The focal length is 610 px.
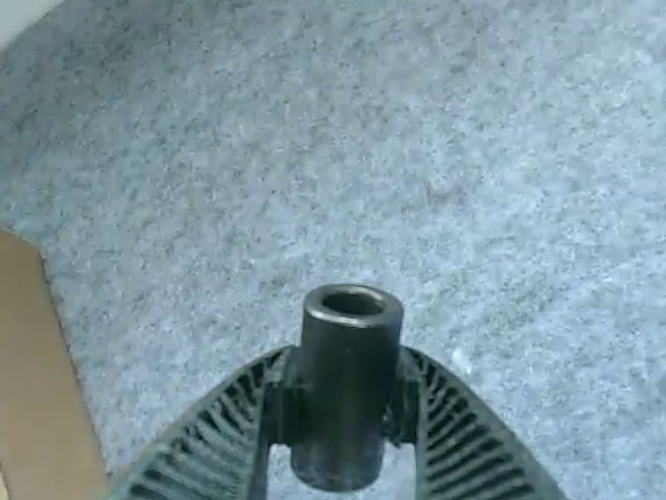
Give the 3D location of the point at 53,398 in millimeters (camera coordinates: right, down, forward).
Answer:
(-105, 56, 243)

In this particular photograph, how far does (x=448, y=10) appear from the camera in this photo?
0.823ft

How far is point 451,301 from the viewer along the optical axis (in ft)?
0.676

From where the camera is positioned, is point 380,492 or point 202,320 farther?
point 202,320

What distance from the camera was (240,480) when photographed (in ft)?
0.279

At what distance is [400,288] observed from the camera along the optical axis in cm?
21.5

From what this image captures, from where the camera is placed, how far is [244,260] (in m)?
0.249

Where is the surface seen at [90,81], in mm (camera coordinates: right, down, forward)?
(-127, -89, 334)

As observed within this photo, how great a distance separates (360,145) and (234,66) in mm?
87

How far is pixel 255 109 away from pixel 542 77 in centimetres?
12.4

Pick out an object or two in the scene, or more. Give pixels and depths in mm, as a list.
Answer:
- sleeve [351, 329]: 102 mm
- carpet [539, 123]: 215 mm

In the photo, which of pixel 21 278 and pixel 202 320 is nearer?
pixel 202 320

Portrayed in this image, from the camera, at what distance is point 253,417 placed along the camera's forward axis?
9.9cm

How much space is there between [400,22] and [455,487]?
218 millimetres

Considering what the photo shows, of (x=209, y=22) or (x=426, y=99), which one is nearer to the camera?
(x=426, y=99)

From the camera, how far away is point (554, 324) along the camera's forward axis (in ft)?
0.620

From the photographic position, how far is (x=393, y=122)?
242 mm

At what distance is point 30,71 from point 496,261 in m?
0.293
